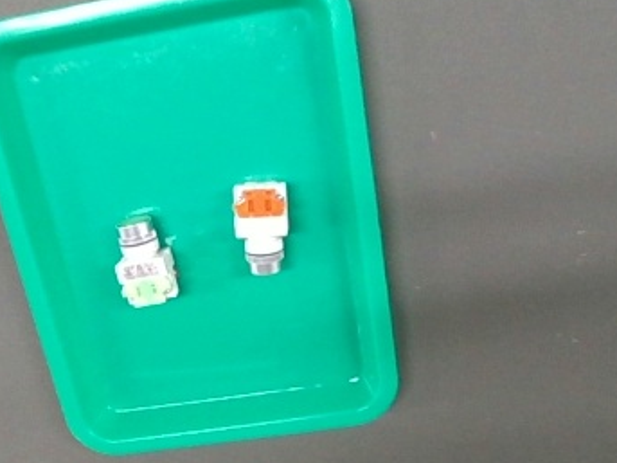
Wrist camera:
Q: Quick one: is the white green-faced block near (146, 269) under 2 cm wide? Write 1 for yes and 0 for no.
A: 0
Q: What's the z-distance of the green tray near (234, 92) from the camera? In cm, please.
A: 48.9
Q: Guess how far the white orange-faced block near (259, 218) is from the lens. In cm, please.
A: 48.8
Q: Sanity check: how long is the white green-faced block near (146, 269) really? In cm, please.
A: 6.4
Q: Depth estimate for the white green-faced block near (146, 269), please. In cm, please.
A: 50.5
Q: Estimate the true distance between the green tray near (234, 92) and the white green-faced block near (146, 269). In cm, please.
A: 14.0
